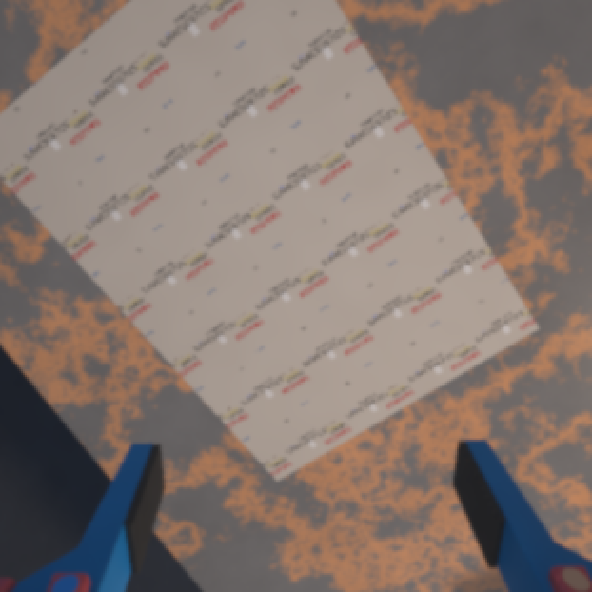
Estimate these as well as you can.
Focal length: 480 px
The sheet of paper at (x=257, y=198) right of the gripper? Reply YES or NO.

NO

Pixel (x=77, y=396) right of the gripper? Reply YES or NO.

NO

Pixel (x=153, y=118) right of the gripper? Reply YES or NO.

NO

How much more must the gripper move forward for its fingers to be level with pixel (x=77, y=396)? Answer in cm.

Pixel (x=77, y=396) is 17.1 centimetres ahead.

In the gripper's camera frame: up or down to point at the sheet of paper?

Go up.

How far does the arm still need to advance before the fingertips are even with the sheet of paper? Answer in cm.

17.1 centimetres or so.

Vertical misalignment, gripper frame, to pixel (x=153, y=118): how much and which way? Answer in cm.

8.3 centimetres up.

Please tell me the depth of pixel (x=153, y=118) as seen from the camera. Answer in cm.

The depth is 26.6 centimetres.

